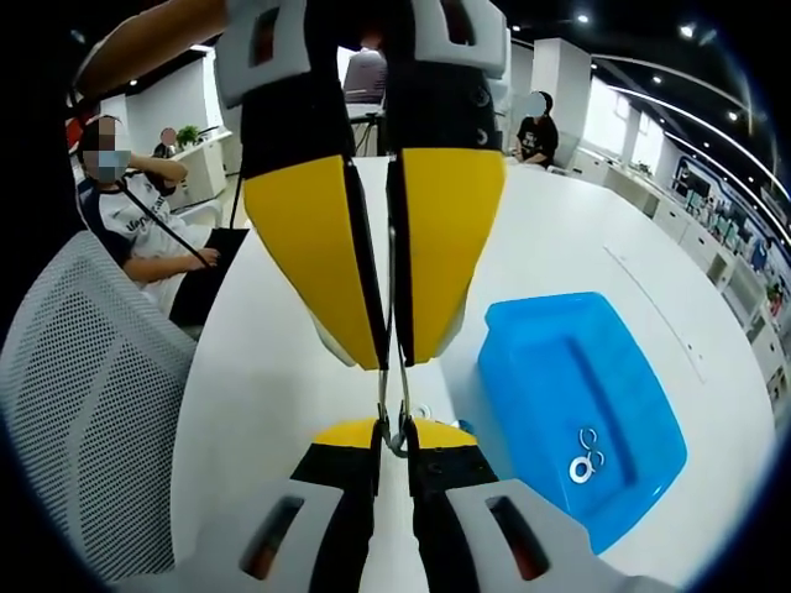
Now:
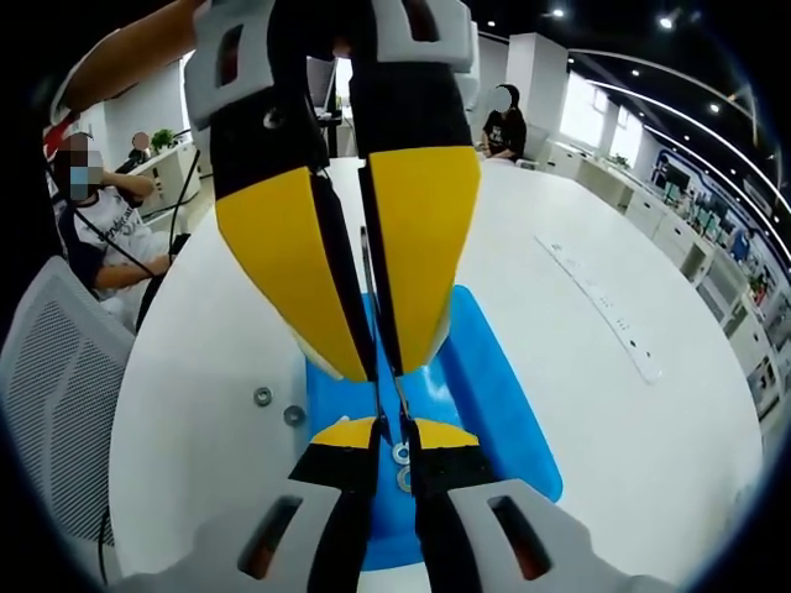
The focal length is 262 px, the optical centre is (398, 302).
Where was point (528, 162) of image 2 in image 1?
[558, 169]
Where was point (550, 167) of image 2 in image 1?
[578, 174]
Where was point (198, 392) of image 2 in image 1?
[318, 416]
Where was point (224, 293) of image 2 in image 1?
hidden
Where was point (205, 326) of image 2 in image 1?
[309, 331]
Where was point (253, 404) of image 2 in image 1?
hidden
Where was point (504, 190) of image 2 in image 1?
[565, 200]
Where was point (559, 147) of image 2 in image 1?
[586, 154]
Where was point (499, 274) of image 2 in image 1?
[591, 283]
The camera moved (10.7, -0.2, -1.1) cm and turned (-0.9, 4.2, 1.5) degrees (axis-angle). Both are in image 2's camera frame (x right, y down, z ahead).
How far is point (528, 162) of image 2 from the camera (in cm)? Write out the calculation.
Match in image 1: (558, 169)
Lens distortion: too large to triangulate
Estimated depth: about 175.5 cm
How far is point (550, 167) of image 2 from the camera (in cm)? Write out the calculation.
Match in image 1: (578, 174)
Lens distortion: too large to triangulate
Estimated depth: about 269.8 cm
